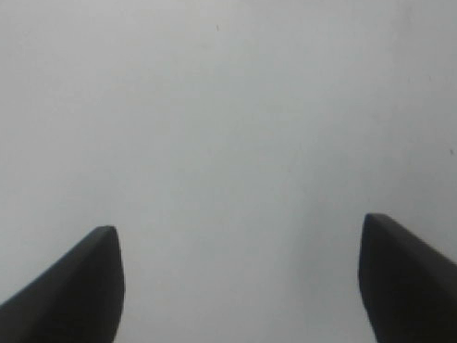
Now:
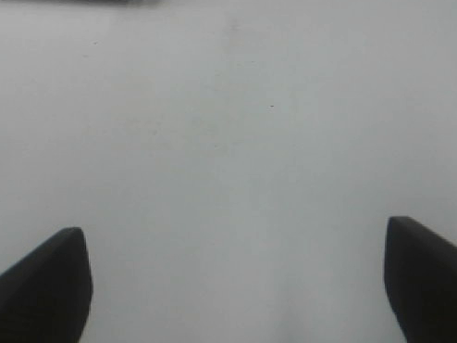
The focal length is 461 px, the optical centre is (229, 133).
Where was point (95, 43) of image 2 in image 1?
[218, 36]
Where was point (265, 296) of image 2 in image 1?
out of view
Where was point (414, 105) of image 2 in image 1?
out of view
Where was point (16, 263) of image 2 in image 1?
on the gripper
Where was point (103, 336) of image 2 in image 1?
out of view
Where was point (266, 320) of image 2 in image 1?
out of view
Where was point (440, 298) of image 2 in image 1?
on the gripper
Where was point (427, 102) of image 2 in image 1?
out of view
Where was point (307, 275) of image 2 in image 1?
out of view
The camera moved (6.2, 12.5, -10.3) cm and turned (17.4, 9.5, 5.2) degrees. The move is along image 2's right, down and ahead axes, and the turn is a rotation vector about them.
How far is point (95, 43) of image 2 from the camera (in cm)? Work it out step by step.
Same point in image 1: (218, 36)
Lens distortion: small
With the camera's turn undone = (218, 36) rotated by (-17.4, -9.5, -5.2) degrees = (138, 182)
Shift in y = 182 − 43 = 139 px
Pixels from centre = 182 − 133 = 49 px
Depth = (focal length × move down − pixels from centre × move ahead) ÷ shift = (461 × 12.5 − 49 × (-10.3)) ÷ 139 = (5762.5 − (-504.7)) ÷ 139 = 6267.2 ÷ 139 = 45.1 cm
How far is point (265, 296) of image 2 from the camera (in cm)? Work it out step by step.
Same point in image 1: out of view, so can't triangulate
Depth ≈ 33.6 cm
